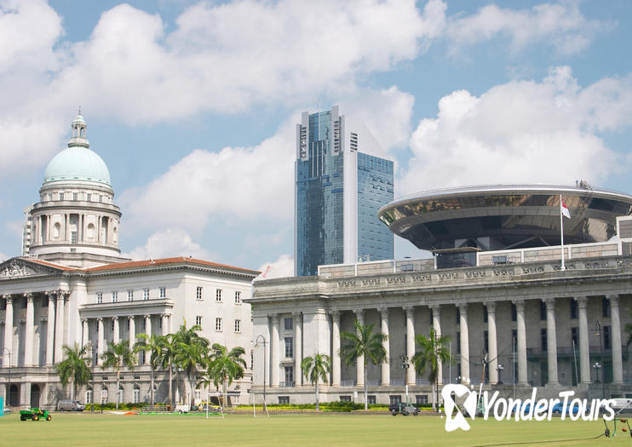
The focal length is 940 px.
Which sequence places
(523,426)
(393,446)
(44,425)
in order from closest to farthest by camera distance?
(393,446) → (523,426) → (44,425)

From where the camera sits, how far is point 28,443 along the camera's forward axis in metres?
40.5

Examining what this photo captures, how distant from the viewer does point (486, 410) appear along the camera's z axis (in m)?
71.5

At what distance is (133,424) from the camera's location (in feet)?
224

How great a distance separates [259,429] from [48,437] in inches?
546

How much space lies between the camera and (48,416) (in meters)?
79.6

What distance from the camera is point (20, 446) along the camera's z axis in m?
38.1

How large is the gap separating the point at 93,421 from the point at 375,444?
139 ft

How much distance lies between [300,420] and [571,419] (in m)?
22.3

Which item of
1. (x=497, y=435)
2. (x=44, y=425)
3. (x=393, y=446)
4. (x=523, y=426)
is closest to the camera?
(x=393, y=446)

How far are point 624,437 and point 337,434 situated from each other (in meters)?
14.4

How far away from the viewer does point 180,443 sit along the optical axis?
40.5 meters

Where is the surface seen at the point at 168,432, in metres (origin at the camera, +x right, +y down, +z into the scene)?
(-8.04, 11.40, 51.19)

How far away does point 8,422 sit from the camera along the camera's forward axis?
73.7 meters

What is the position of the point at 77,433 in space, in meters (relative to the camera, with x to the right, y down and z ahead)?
(-12.96, 11.45, 51.19)

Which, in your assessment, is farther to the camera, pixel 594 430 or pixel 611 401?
pixel 611 401

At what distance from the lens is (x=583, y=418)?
236 feet

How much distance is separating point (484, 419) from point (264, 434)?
92.7ft

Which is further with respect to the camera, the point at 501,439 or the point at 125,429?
the point at 125,429

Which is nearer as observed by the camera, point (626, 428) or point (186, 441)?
point (186, 441)

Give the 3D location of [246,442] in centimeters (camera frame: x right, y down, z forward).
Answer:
(-305, 961, 4131)

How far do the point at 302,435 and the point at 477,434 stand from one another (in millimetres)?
8799

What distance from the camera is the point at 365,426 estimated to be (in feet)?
202
